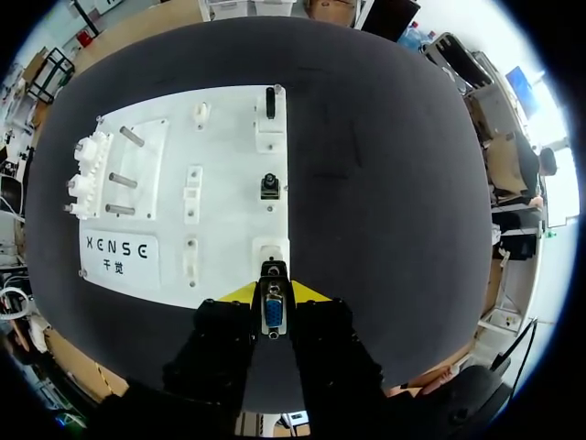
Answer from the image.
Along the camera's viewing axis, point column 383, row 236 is 20.2 cm out.
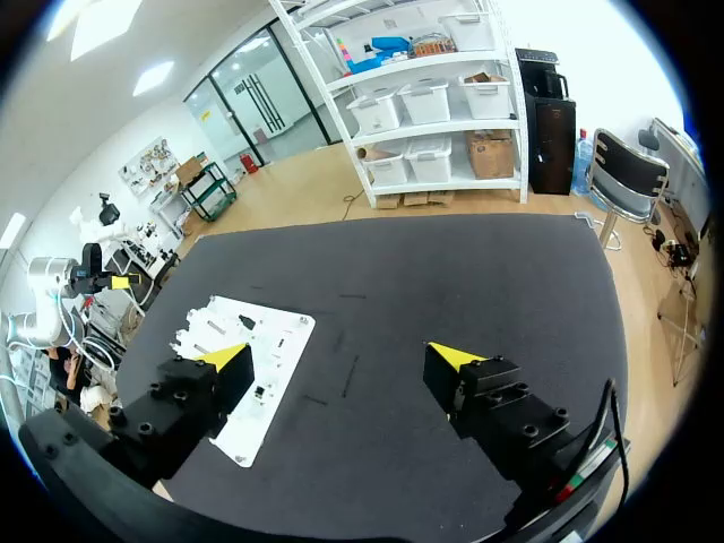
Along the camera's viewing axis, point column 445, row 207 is 141.1 cm out.
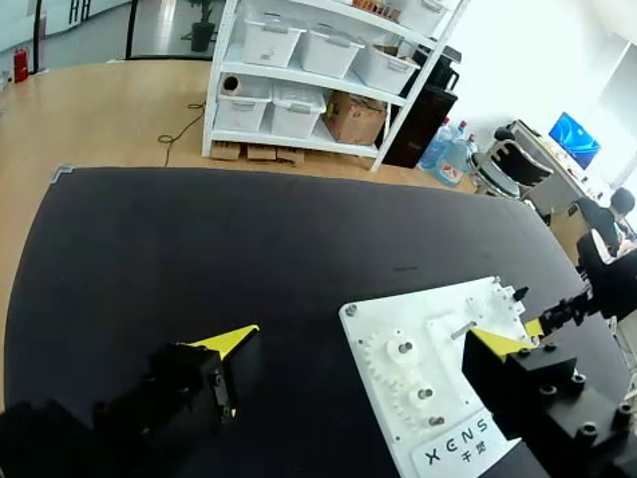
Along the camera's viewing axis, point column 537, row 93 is 185.5 cm out.
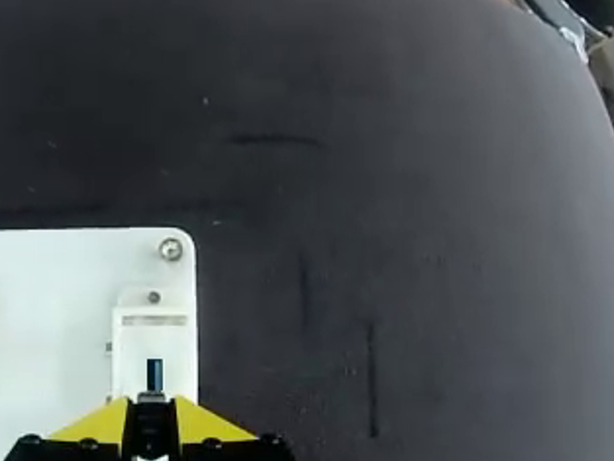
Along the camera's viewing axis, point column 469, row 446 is 20.2 cm out.
